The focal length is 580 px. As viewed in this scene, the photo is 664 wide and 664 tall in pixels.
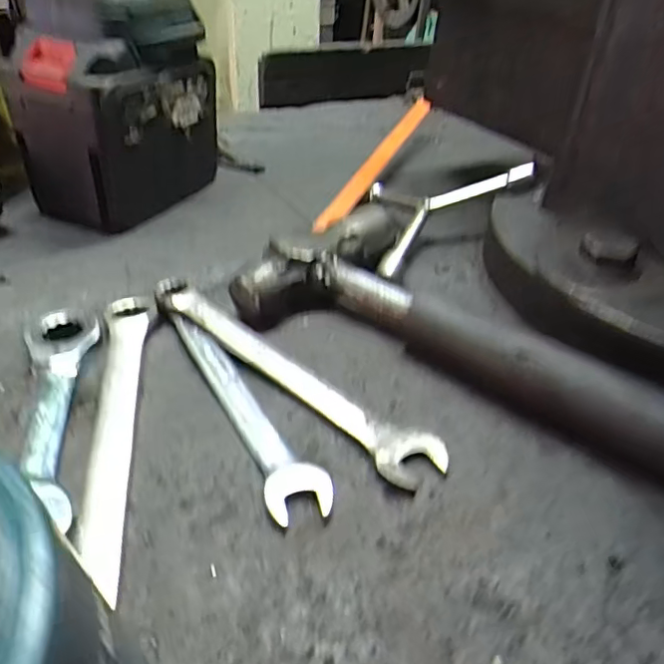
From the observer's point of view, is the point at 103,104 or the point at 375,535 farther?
the point at 103,104

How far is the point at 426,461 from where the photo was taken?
8.63 inches

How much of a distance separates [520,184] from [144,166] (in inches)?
9.00

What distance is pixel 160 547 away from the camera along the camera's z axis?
193 mm

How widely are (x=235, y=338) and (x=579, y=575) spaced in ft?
0.541

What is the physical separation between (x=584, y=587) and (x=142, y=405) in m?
0.176

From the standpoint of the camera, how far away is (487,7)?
369 mm

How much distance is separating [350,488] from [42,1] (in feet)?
0.994

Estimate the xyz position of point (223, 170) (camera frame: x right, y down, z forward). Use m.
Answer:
(-0.083, -0.124, 0.449)

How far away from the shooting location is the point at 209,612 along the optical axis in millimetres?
176

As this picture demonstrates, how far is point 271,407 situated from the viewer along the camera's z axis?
9.48 inches

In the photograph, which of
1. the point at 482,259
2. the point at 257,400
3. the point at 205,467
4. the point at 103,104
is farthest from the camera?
the point at 482,259

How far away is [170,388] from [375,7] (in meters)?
0.791

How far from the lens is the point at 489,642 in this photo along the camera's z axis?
0.549ft

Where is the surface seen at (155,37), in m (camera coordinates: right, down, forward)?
(-0.100, -0.167, 0.331)

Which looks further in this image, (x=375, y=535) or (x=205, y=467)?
(x=205, y=467)

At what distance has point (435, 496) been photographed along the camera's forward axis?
209mm

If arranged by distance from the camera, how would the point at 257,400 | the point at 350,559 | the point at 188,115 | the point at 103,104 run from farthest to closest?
the point at 188,115 > the point at 103,104 > the point at 257,400 > the point at 350,559

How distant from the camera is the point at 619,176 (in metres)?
0.283

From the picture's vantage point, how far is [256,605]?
0.581 ft

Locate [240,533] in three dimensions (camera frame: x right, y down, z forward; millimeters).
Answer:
(-31, 68, 196)

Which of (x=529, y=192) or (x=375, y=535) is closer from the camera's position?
(x=375, y=535)

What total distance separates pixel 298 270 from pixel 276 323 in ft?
0.094
